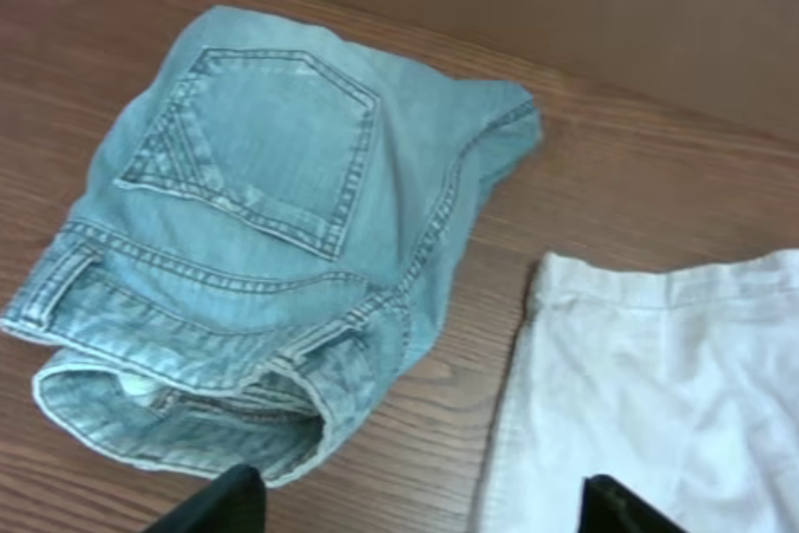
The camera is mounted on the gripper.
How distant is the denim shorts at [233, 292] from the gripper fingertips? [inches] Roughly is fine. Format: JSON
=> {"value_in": 9}
